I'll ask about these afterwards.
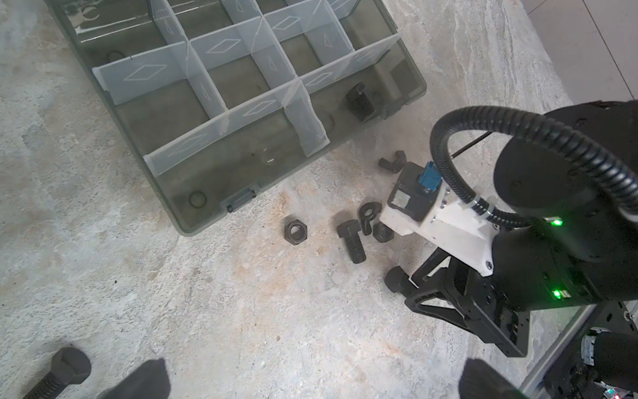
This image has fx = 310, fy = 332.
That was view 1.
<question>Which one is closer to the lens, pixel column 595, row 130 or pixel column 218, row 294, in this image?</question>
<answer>Pixel column 595, row 130.</answer>
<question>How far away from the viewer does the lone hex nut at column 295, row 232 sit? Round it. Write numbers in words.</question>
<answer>Thirty-one centimetres.</answer>
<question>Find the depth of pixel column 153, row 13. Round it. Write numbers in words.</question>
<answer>Twenty-nine centimetres.</answer>
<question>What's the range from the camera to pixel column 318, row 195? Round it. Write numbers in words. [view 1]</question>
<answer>Thirty-three centimetres.</answer>
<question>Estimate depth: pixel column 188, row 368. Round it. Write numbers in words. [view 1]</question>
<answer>Twenty-six centimetres.</answer>
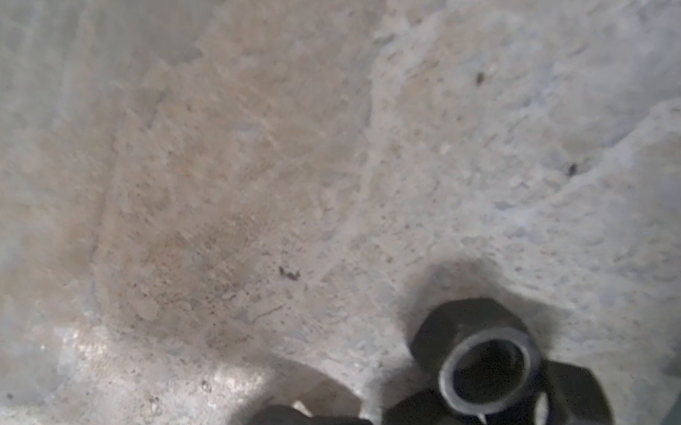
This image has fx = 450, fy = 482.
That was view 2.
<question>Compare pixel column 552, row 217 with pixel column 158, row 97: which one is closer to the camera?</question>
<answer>Pixel column 158, row 97.</answer>
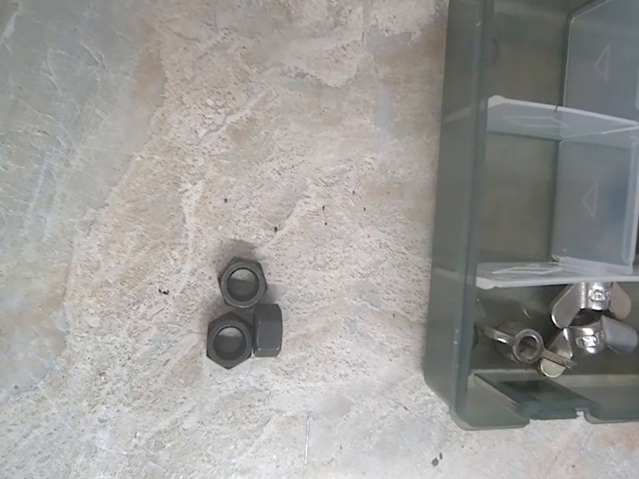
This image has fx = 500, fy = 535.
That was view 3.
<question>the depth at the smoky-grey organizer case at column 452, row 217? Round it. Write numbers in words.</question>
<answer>Twenty-four centimetres.</answer>
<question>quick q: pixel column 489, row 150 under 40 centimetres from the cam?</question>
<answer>Yes.</answer>
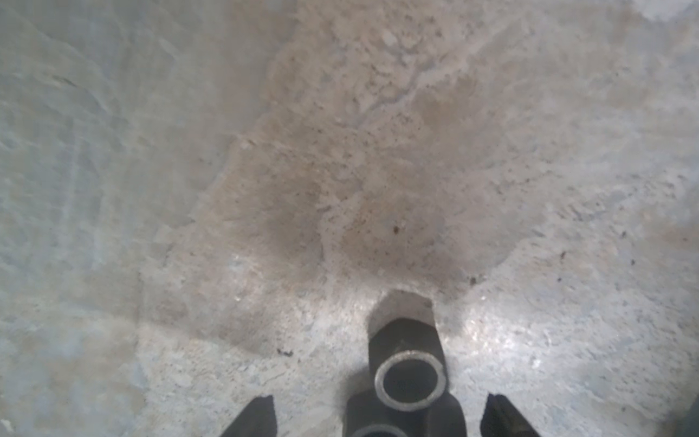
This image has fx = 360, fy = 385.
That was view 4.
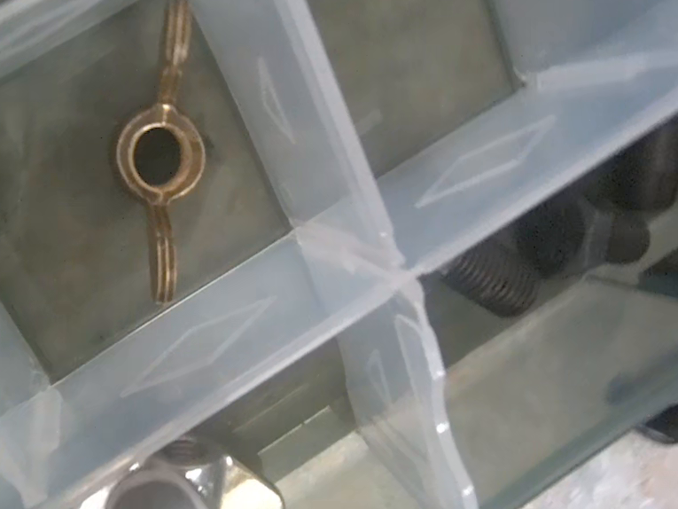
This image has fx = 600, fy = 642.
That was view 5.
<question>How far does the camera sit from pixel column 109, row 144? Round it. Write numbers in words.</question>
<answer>Fourteen centimetres.</answer>
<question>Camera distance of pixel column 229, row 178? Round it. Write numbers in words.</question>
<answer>Fifteen centimetres.</answer>
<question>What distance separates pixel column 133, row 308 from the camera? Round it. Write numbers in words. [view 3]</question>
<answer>Twenty-three centimetres.</answer>
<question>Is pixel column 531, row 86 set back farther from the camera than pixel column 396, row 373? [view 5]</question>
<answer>Yes.</answer>
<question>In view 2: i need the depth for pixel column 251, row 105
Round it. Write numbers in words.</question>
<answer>Nine centimetres.</answer>
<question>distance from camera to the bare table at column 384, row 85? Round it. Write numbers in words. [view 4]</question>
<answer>Eight centimetres.</answer>
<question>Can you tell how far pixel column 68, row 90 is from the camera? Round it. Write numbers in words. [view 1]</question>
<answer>Twenty-seven centimetres.</answer>
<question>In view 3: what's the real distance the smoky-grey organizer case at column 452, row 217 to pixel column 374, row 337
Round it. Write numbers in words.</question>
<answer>Seven centimetres.</answer>
